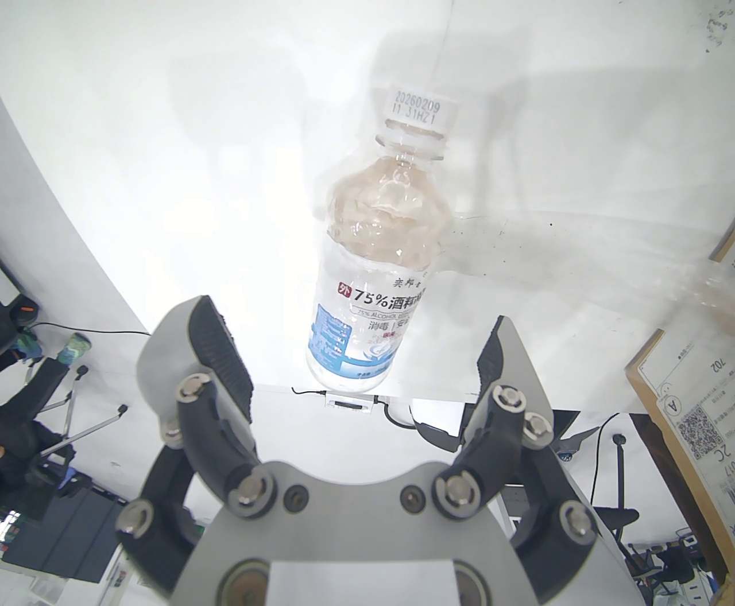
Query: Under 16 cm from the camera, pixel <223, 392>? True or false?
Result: True
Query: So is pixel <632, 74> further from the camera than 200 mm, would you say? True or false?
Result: False
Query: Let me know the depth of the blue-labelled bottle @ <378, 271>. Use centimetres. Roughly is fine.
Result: Around 13 cm.
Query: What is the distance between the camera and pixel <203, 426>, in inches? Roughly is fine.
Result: Roughly 3 in.
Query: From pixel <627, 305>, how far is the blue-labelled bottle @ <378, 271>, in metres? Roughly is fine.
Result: Estimated: 0.20 m.
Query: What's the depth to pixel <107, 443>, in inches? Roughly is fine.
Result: Roughly 98 in.
